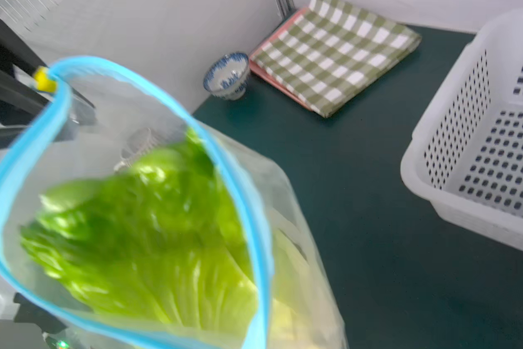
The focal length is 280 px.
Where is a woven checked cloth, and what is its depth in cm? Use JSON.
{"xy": [339, 48], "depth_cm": 60.7}
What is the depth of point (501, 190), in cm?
34.7
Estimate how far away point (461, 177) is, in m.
0.376
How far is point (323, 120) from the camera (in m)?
0.537
